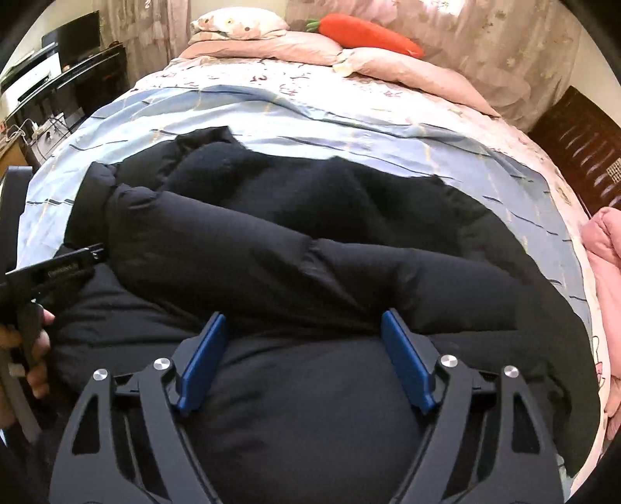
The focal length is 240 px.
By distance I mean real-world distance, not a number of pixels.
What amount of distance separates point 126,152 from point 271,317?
0.363 metres

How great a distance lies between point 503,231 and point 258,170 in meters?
0.282

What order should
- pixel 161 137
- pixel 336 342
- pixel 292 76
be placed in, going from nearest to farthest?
pixel 336 342
pixel 161 137
pixel 292 76

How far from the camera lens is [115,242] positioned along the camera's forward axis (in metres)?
0.129

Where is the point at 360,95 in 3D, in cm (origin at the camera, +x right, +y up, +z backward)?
(13.3, 39.3, -48.9)

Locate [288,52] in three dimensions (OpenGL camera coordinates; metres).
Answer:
(-0.066, 0.709, -0.620)

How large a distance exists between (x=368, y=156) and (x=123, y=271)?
330 mm

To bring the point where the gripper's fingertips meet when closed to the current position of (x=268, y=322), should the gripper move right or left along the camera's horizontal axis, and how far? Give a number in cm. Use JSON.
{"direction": "left", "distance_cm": 2.1}

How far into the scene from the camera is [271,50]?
617mm

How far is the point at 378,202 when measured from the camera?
7.63 inches

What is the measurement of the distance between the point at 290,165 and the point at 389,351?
0.178m

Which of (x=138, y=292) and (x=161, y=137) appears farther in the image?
(x=161, y=137)

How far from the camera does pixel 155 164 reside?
0.207 m

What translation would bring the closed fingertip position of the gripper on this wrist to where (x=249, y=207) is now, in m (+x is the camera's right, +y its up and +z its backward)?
(-0.047, 0.072, -0.056)

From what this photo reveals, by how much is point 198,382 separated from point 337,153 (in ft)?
1.045

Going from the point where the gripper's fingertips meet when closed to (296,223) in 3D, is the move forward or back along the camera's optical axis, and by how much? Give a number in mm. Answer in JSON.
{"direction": "forward", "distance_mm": 46}

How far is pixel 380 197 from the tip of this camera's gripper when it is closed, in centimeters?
12.6

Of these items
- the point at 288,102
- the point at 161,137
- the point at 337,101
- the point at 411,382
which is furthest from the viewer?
the point at 337,101

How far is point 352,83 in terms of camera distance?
0.543 meters

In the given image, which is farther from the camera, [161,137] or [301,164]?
[161,137]

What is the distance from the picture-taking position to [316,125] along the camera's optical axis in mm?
357

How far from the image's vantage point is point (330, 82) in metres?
0.525

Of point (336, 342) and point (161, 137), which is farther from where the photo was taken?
point (161, 137)

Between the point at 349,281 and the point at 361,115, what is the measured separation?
0.419 meters

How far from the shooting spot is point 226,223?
0.402 feet

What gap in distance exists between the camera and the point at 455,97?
24.41 inches

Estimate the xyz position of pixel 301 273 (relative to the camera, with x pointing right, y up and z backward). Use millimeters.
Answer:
(-3, -10, -114)
